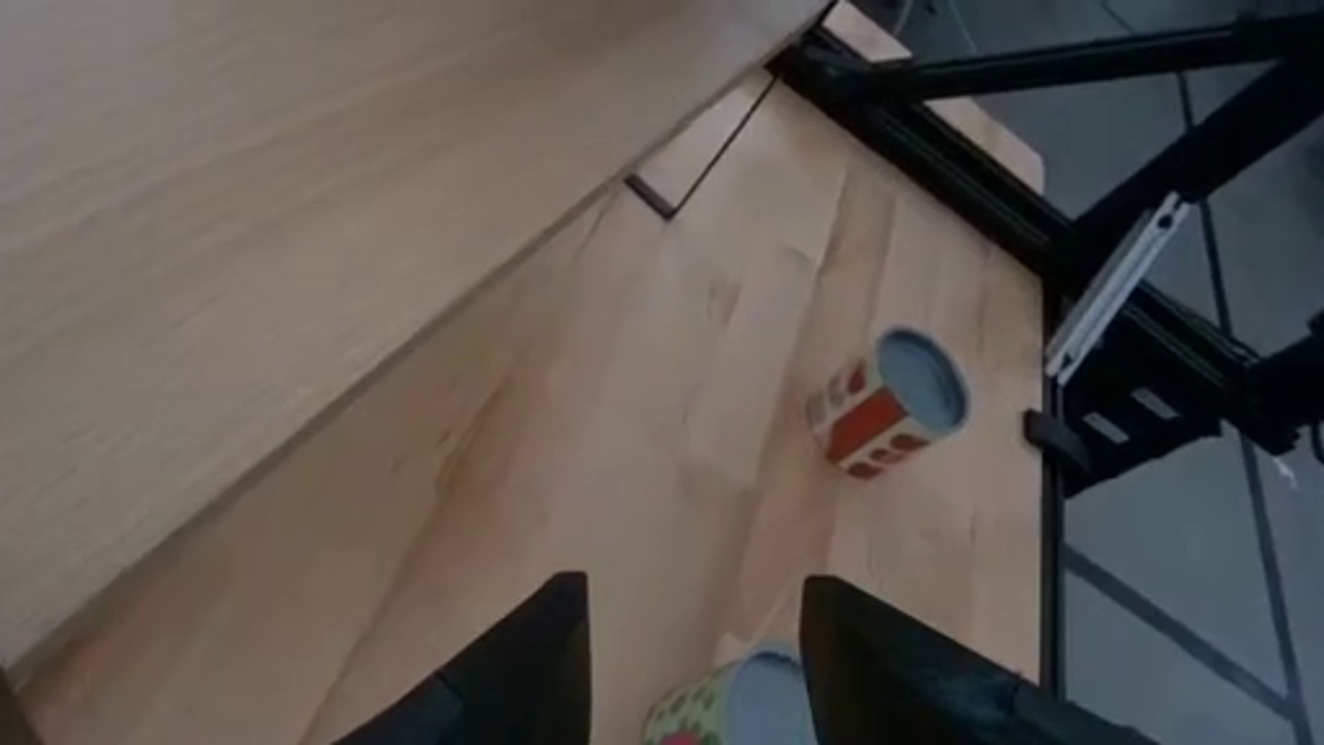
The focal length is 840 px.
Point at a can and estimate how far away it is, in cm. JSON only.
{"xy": [893, 402], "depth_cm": 41.8}
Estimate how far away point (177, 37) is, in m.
0.195
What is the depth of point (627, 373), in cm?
41.7
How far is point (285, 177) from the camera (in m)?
0.192
